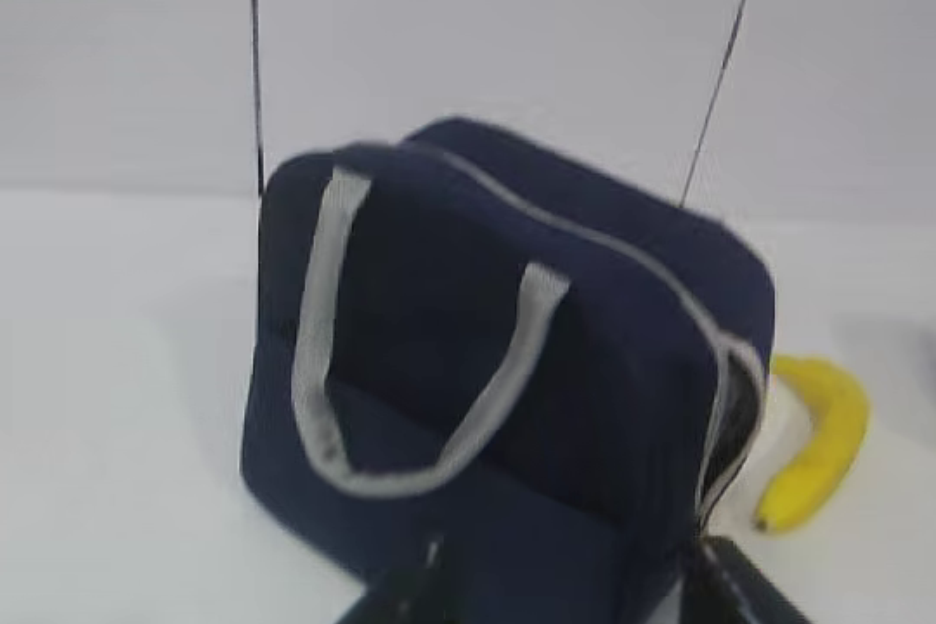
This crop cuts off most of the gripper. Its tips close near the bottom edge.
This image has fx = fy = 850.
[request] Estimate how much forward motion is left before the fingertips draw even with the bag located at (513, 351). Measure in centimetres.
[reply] 19.5 cm
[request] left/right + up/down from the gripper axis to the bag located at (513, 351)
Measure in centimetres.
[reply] left by 1.9 cm; down by 3.2 cm
